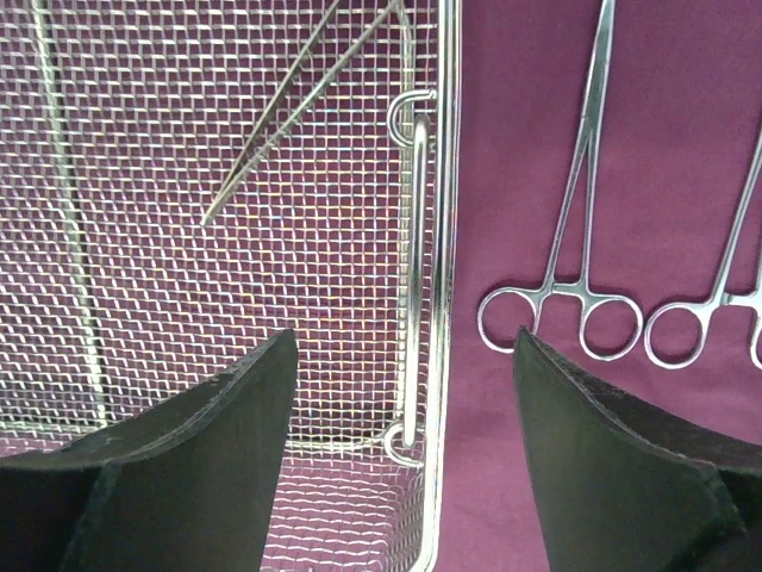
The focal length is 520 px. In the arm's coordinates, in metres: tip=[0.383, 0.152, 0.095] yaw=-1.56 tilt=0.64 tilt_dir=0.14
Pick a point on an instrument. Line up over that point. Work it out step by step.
Instrument: at (588, 136)
Spot straight below the gripper: (422, 277)
Error right in the picture ~ 0.066 m
Error up in the picture ~ 0.060 m
Picture right, in the arm's axes = (cos(yaw), sin(yaw)) = (cos(-1.56), sin(-1.56)) = (0.011, -1.000)
Picture up, in the arm's axes = (-sin(yaw), cos(yaw)) = (1.000, 0.011)
Move = error right * picture right + error up * picture up = 0.066 * (0.011, -1.000) + 0.060 * (1.000, 0.011) = (0.061, -0.065) m
Goal = tip + move = (0.383, 0.152) + (0.061, -0.065) = (0.444, 0.087) m
Length of the move = sqrt(0.061**2 + (-0.065)**2) = 0.089 m
Lined up before moving (within 0.02 m)? 0.089 >= 0.02, so no
